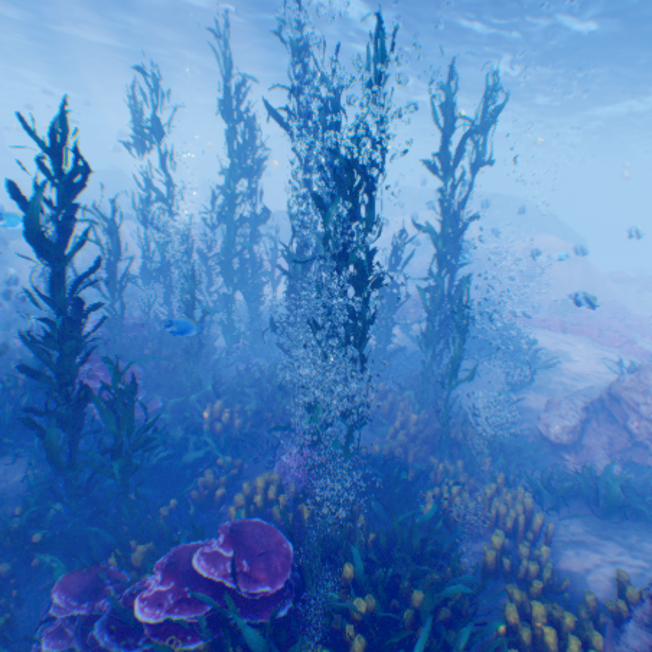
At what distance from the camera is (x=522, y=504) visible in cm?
783

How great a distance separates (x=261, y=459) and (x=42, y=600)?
4.01 metres

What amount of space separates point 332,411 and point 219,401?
413 cm

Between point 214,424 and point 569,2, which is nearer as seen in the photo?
point 214,424

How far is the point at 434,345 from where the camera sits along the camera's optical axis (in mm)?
10855

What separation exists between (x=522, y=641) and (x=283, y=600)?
266cm

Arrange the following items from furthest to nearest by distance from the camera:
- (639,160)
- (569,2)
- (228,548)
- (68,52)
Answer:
(639,160) → (68,52) → (569,2) → (228,548)

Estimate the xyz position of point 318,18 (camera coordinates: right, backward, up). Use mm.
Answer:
(-327, -19221, 13196)

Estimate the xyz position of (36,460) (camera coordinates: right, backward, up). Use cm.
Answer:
(-516, -846, -239)

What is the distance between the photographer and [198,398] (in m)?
10.4

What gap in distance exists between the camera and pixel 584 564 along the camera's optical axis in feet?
22.8

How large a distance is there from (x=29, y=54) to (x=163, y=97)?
89.1 feet

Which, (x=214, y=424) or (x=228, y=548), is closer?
(x=228, y=548)

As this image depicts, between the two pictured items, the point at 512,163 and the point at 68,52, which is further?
the point at 512,163

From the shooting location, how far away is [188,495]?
8.43m

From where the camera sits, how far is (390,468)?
8.88 metres

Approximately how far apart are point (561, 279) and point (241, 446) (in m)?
22.5

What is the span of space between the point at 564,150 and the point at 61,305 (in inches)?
2393

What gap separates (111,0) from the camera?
1936 cm

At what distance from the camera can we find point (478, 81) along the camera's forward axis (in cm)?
2689

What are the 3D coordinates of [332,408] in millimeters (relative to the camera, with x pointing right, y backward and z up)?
(104, -6964, -1229)

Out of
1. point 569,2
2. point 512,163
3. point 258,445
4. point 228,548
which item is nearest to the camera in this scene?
point 228,548

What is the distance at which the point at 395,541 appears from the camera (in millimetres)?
6742
